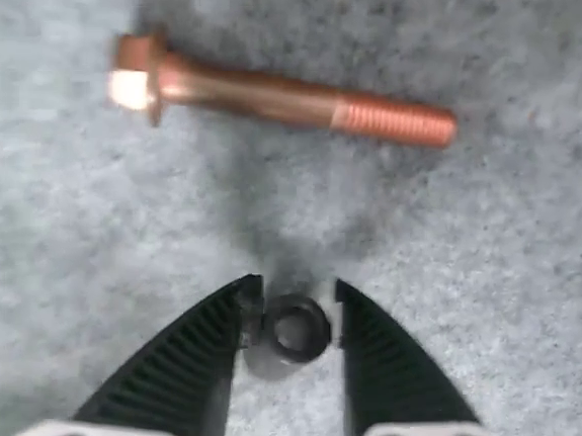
Question: Looking at this photo, what's the depth of the surface at (429, 307) in meters? Reply in plain English.
Answer: The camera is 0.141 m from the surface at (429, 307).

Question: Looking at this photo, what's the depth of the copper bolt near (276, 93) in meters? Reply in plain English.
Answer: The camera is 0.095 m from the copper bolt near (276, 93).

Question: Looking at this photo, what's the depth of the worktop near (539, 277) in meters? Reply in plain English.
Answer: The camera is 0.137 m from the worktop near (539, 277).

Question: Looking at this photo, what's the depth of the black sleeve near (298, 329) in meters? Reply in plain English.
Answer: The camera is 0.113 m from the black sleeve near (298, 329).

Question: Looking at this photo, what's the depth of the surface at (425, 163) in meters? Reply in plain English.
Answer: The camera is 0.115 m from the surface at (425, 163).

Question: Looking at this photo, what's the depth of the surface at (306, 262) in meters? Reply in plain English.
Answer: The camera is 0.130 m from the surface at (306, 262).

Question: Estimate depth: the surface at (554, 73). Answer in meters. Reply in plain English.
Answer: I'd say 0.104 m.

